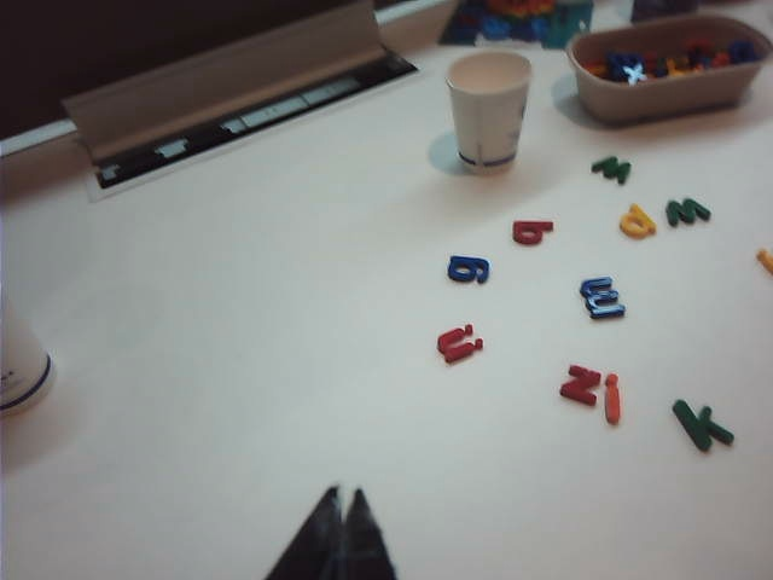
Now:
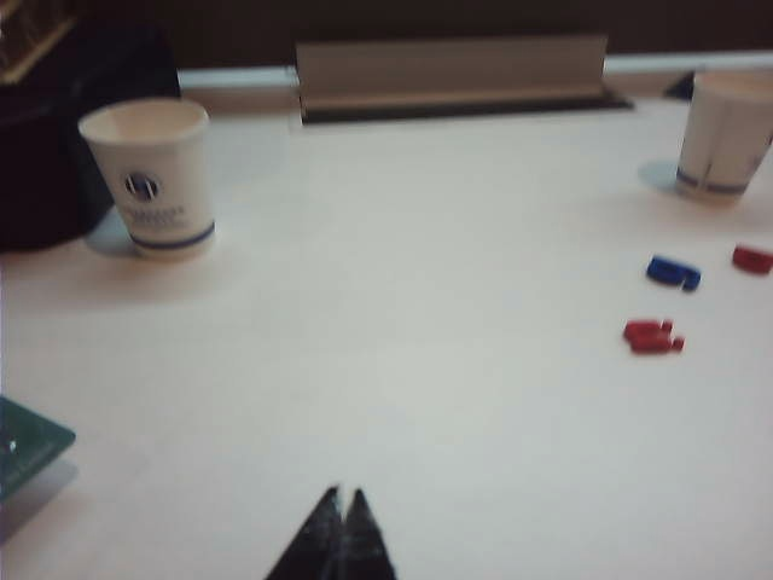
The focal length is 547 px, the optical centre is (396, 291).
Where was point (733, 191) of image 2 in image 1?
[506, 160]
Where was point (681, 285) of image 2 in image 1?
[476, 279]
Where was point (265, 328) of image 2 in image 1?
[135, 456]
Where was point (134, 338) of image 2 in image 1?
[19, 513]
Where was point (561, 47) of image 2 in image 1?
[331, 21]
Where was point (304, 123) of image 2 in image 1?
[102, 185]
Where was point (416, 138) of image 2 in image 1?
[220, 170]
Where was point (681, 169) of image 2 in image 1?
[461, 152]
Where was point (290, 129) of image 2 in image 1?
[89, 196]
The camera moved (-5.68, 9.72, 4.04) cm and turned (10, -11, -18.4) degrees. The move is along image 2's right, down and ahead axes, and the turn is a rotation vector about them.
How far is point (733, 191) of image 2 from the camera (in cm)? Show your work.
Match in image 1: (506, 160)
Lens distortion: small
With the camera's turn undone = (506, 160) rotated by (-10, 11, 18.4) degrees = (639, 311)
Shift in y = 311 - 191 = 120 px
Pixels from centre = 311 - 291 = 20 px
Depth = (focal length × move down - pixels from centre × move ahead) / shift = (547 × 9.72 - 20 × 4.04) / 120 = (5316.84 - 80.8) / 120 = 5236.04 / 120 = 43.6 cm
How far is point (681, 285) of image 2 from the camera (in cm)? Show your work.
Match in image 1: (476, 279)
Lens distortion: small
With the camera's turn undone = (476, 279) rotated by (-10, 11, 18.4) degrees = (572, 421)
Shift in y = 421 - 285 = 136 px
Pixels from centre = 421 - 291 = 130 px
Depth = (focal length × move down - pixels from centre × move ahead) / shift = (547 × 9.72 - 130 × 4.04) / 136 = (5316.84 - 525.2) / 136 = 4791.64 / 136 = 35.2 cm
